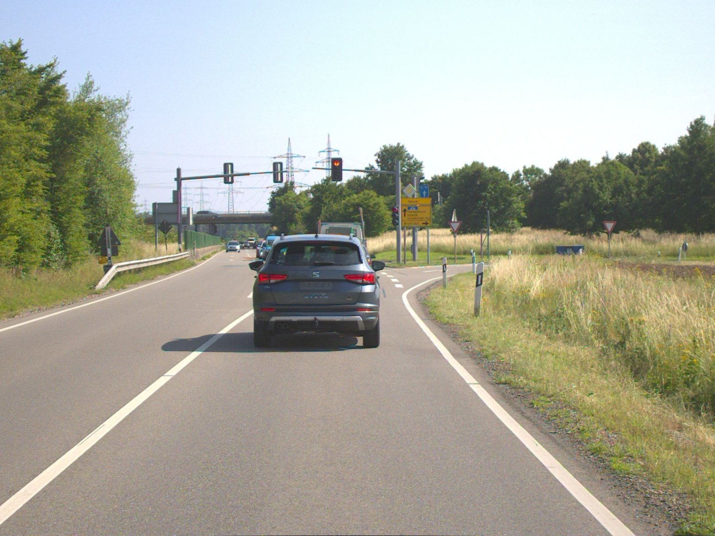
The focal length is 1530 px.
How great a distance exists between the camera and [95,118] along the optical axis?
185 ft

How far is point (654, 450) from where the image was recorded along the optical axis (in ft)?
36.2

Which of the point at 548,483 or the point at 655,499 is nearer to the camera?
the point at 655,499

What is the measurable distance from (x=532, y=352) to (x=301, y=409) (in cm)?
664

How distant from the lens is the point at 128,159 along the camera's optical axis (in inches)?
2716

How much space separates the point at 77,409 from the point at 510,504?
5779 millimetres

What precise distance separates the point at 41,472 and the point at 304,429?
2.87m

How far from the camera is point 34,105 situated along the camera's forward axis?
45685mm

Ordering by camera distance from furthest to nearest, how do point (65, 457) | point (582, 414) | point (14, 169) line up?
point (14, 169) → point (582, 414) → point (65, 457)

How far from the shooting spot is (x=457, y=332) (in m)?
25.3

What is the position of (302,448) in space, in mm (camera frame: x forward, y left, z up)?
(11244, 406, -1318)

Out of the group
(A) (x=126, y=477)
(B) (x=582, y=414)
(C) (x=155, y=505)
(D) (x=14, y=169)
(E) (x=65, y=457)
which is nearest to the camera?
(C) (x=155, y=505)

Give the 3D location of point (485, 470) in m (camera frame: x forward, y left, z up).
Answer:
(10.25, -0.86, -1.34)

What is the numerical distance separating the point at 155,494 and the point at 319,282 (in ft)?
38.2

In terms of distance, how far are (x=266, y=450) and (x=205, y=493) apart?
6.80ft

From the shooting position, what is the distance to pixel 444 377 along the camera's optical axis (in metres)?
17.1

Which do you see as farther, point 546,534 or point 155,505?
point 155,505

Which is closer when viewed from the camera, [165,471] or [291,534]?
[291,534]

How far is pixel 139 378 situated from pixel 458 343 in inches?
280

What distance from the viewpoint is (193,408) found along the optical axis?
45.2 feet

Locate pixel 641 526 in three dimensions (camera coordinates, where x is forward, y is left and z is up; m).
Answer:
(8.33, -1.54, -1.39)

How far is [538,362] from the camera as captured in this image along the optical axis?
18.3 m

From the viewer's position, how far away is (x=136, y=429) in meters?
12.2
